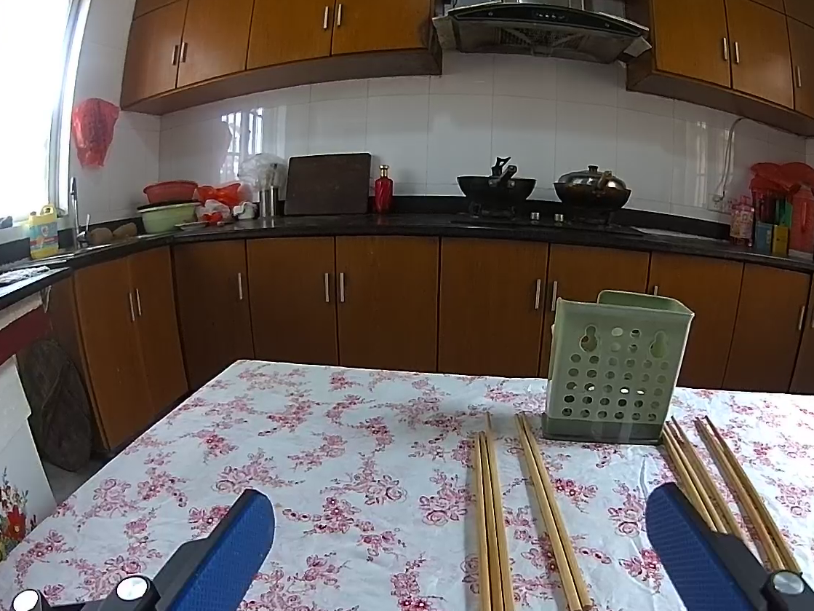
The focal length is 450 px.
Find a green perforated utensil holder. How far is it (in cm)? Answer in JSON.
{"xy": [617, 350], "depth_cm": 39.9}
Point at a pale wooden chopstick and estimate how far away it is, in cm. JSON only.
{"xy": [771, 531], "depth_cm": 28.6}
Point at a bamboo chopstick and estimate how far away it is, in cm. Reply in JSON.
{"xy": [480, 488], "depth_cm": 35.1}
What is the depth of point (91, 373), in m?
1.15
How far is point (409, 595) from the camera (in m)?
0.25
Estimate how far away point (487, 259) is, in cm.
151.2
